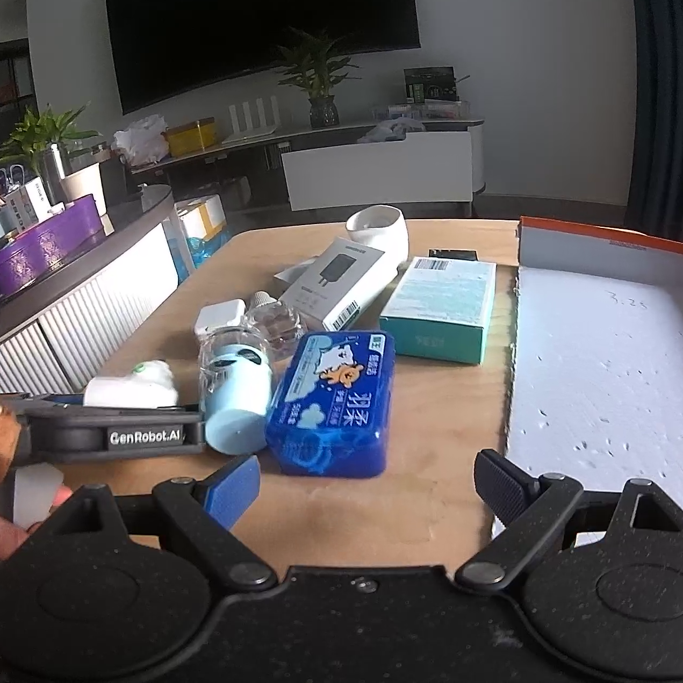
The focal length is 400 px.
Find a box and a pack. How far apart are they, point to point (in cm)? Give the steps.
Box: at (439, 312), depth ~ 25.1 cm
Pack: at (335, 404), depth ~ 18.9 cm
Gap across the image ~ 8.0 cm
Depth gap = 25.1 - 18.9 = 6.2 cm
Total distance = sqrt(gap across the image**2 + depth gap**2) = sqrt(8.0**2 + 6.2**2) = 10.1 cm
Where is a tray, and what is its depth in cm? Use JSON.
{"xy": [633, 393], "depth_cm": 21.1}
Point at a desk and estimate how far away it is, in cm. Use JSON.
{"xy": [434, 501], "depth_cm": 17.7}
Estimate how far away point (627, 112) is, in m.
1.137
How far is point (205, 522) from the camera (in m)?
0.070
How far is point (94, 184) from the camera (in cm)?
58.1
